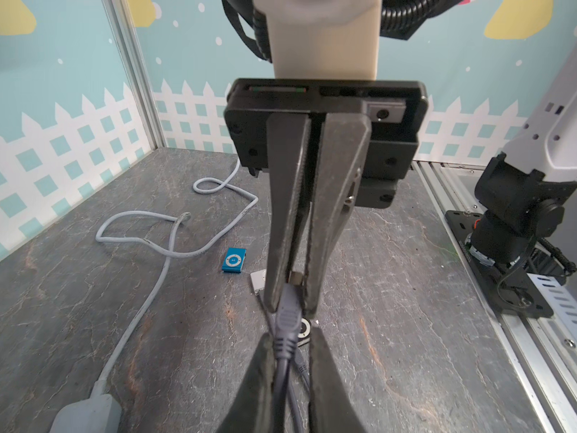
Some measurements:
depth of the spot at pixel (222, 376) = 25.9 cm.
depth of the spot at pixel (526, 241) = 33.1 cm.
depth of the spot at pixel (53, 49) = 44.5 cm.
depth of the spot at pixel (28, 113) = 42.3 cm.
depth of the spot at pixel (358, 174) = 11.5 cm.
depth of the spot at pixel (369, 283) = 35.1 cm.
